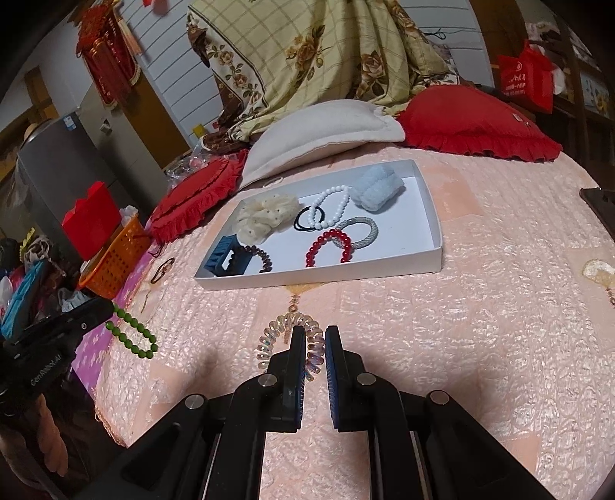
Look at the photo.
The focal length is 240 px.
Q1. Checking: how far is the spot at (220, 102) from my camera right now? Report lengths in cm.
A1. I'd say 98.8 cm.

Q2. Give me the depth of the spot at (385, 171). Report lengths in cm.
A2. It's about 29.3 cm away.

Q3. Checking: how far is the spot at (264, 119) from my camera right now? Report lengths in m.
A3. Close to 0.826 m.

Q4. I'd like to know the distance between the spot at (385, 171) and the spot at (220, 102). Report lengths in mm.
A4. approx 1212 mm

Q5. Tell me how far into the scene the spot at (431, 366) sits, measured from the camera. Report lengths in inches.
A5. Estimated at 6.5 in.

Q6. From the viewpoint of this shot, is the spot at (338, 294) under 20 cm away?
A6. nope

